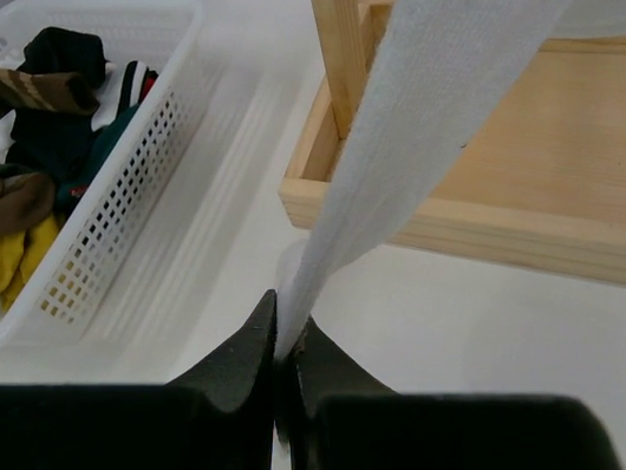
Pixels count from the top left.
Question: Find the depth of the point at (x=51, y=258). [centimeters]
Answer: 29.2 cm

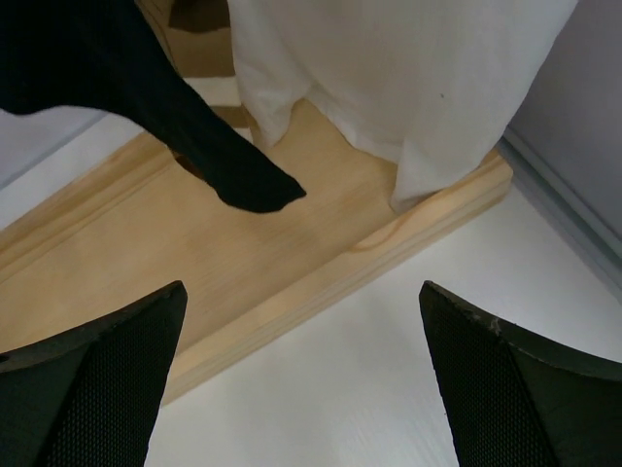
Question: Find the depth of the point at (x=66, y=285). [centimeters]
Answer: 40.4 cm

